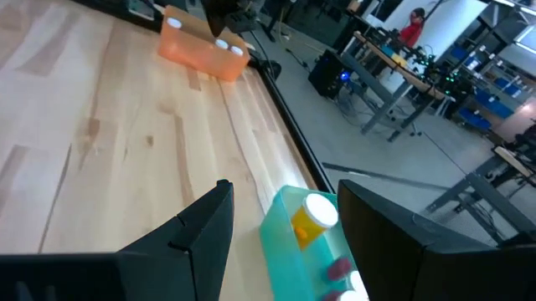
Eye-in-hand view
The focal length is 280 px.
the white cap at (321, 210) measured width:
4.6 cm
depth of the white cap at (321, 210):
33.5 cm
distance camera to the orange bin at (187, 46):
53.0 cm
